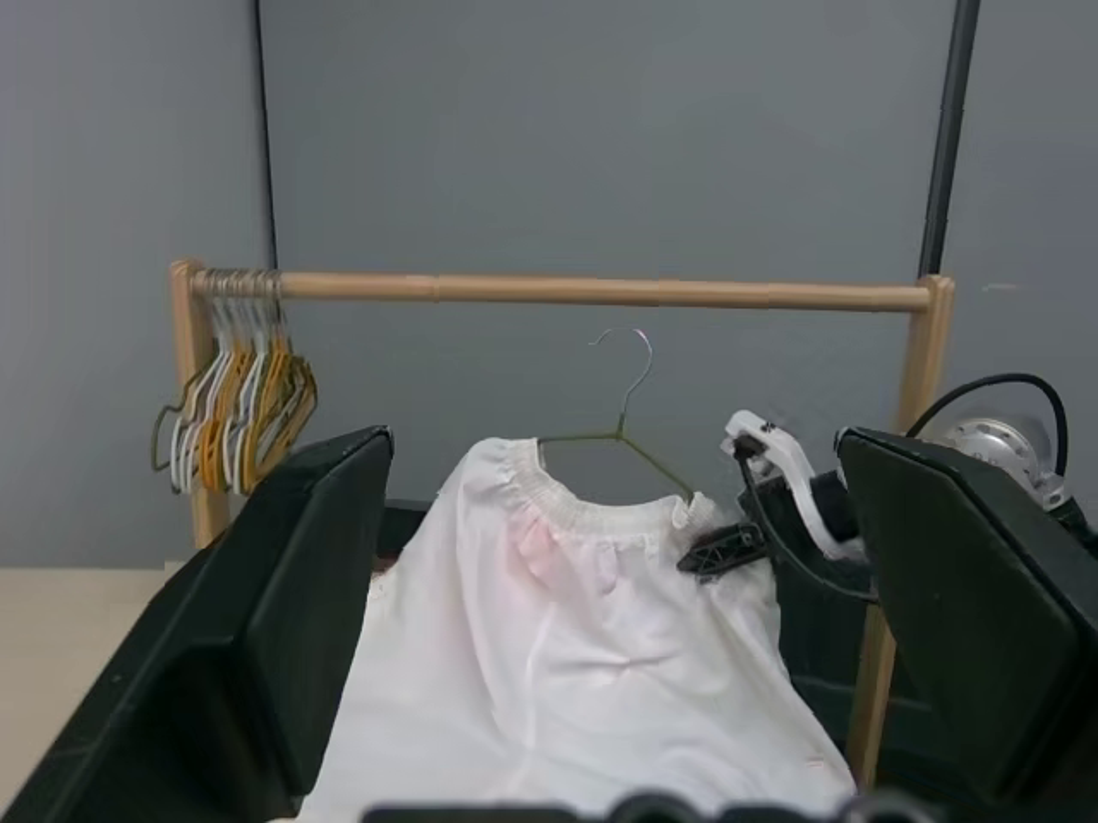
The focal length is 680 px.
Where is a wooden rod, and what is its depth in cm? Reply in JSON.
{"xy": [299, 283], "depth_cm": 67.5}
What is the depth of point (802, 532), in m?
0.44
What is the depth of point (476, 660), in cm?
49.5
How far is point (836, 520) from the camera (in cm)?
42.3
